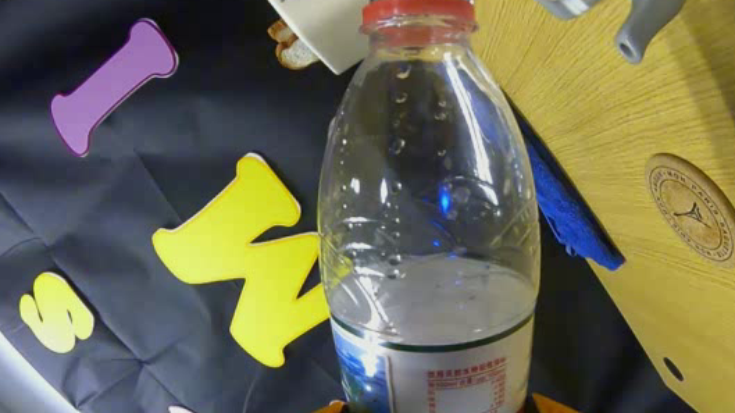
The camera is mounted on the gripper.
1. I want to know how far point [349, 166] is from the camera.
0.102 metres.
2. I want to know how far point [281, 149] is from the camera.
0.682 metres.
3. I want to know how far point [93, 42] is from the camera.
0.696 metres.
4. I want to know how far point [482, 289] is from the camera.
0.094 metres.
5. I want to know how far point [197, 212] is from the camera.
0.723 metres.
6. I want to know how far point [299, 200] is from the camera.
0.693 metres.
